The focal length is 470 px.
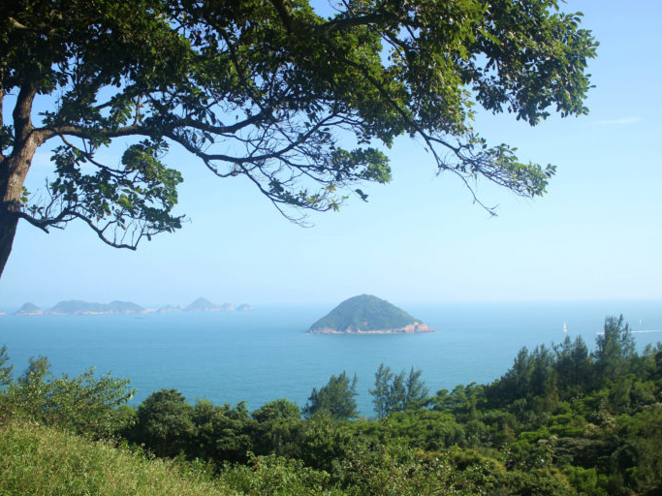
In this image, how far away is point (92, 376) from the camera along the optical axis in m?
7.61

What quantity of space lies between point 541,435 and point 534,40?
42.5 ft

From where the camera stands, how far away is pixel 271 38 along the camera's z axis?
156 inches

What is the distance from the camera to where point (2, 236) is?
3.57 meters

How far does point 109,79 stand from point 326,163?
2.16 m

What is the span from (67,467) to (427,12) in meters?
4.14

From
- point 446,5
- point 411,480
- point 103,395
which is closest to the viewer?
point 446,5

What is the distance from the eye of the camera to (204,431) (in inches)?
347

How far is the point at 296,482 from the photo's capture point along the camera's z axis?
16.8 ft

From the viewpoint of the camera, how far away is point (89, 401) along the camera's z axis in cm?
670

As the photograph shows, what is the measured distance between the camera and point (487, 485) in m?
5.50

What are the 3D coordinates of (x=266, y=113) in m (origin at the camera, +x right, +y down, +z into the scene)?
(-0.63, -1.30, 4.51)

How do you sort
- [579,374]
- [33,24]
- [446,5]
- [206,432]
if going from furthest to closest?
1. [579,374]
2. [206,432]
3. [33,24]
4. [446,5]

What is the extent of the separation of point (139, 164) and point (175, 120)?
538mm

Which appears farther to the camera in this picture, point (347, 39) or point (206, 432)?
point (206, 432)

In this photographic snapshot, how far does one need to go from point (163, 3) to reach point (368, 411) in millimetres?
51532

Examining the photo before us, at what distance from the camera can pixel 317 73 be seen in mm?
4091

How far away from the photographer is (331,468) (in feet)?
23.5

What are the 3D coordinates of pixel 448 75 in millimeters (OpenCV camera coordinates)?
(847, -1249, 3348)

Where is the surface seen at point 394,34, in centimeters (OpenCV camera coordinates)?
(48, -162, 352)

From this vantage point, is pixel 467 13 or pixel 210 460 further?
pixel 210 460

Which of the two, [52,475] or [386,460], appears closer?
[52,475]

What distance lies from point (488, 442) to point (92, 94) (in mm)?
15062
